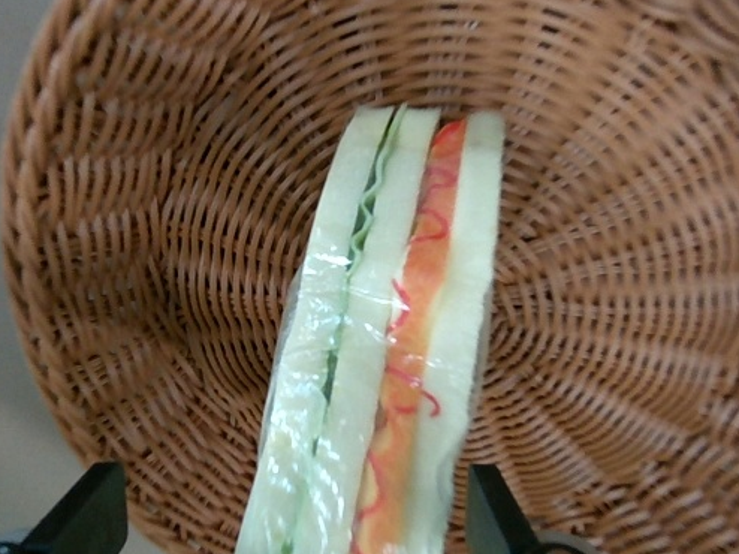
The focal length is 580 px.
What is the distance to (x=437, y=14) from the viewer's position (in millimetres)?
181

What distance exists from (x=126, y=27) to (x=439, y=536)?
0.16 metres

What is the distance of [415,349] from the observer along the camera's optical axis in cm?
14.4

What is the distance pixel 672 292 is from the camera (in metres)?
0.20

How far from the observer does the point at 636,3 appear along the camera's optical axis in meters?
0.17

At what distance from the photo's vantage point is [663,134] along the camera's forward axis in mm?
185

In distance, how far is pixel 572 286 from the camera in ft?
0.68

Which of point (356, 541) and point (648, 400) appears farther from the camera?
point (648, 400)

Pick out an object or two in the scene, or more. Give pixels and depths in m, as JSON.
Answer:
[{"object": "wicker basket", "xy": [160, 219], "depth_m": 0.221}, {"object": "sandwich", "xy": [379, 382], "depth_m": 0.142}]

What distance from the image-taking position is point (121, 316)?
220mm

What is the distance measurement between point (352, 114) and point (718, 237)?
127 mm

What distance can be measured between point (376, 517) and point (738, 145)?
0.16 meters

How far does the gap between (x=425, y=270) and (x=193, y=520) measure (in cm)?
15.8

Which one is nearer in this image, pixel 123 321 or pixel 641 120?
pixel 641 120

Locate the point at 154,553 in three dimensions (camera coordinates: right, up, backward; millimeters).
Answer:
(-117, -150, -307)

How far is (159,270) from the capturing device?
0.749 ft

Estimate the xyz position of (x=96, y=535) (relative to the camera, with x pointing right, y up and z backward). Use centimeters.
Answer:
(-6.2, -5.9, -12.8)

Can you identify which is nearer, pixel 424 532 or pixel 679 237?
pixel 424 532
